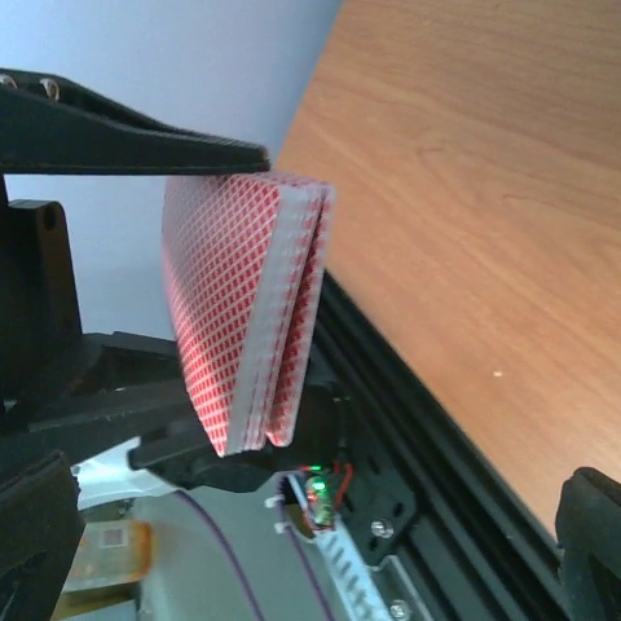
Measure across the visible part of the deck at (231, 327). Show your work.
Actual size ≈ 6.5 cm
Edge pixels: (215, 450), (252, 175)
Size in pixels = √((252 − 215)² + (450 − 175)²) = 277 px
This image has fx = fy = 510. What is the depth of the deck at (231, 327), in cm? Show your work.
Depth = focal length × actual size / size in pixels = 510 × 6.5 / 277 = 12.0 cm
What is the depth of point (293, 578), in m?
0.416
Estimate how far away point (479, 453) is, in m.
0.303
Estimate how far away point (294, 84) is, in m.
0.537
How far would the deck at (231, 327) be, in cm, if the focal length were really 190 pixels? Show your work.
Depth = focal length × actual size / size in pixels = 190 × 6.5 / 277 = 4.5 cm
